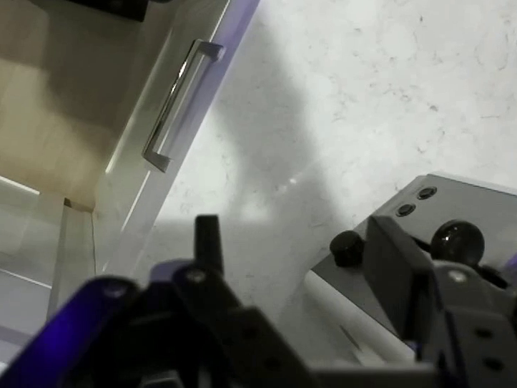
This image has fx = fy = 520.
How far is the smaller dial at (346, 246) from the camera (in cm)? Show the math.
Actual size ≈ 2.9 cm
Endpoints: (346, 230), (346, 268)
Size in the image = 268 - 230 = 38 px
Distance = focal length · actual size / size in the image = 520 · 2.9 / 38 = 39.7 cm
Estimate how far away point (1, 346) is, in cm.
44.2
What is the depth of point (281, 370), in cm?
8.6
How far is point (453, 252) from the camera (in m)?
0.31
